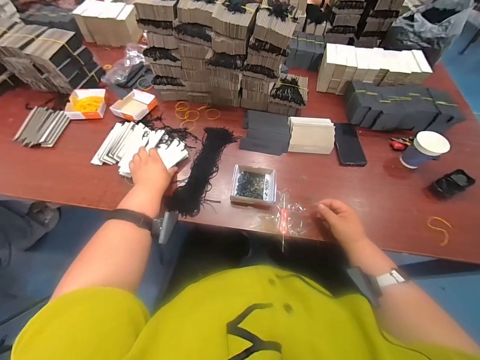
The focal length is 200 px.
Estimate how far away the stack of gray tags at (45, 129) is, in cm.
63.2
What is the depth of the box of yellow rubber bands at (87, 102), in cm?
67.7
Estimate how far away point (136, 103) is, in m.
0.664
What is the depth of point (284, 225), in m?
0.504
